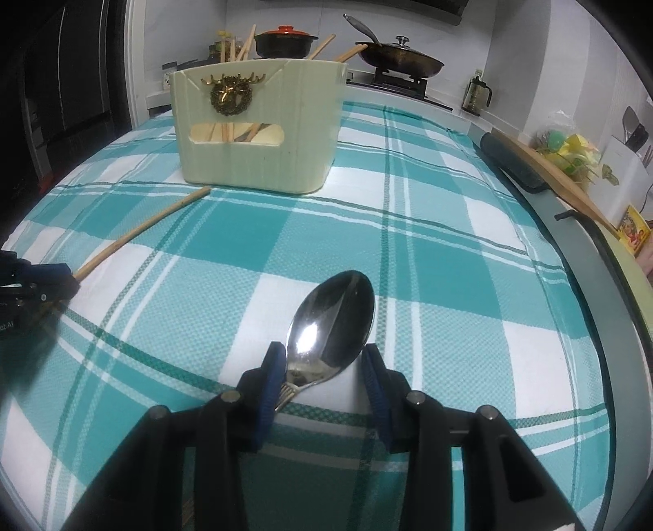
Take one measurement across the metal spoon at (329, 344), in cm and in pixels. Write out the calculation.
Real size ≈ 3.5 cm
Opposite edges: (289, 331), (358, 354)
Size in the image = sqrt((358 - 289)^2 + (354 - 331)^2) = 73 px
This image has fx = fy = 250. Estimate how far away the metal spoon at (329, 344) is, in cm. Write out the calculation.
Depth = focal length * real size / size in the image = 250 * 3.5 / 73 = 12.0 cm
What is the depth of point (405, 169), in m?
0.286
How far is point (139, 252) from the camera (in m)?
0.159
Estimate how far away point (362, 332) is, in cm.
11.9
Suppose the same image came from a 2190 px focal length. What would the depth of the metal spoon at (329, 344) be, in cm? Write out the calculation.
Depth = focal length * real size / size in the image = 2190 * 3.5 / 73 = 105.0 cm
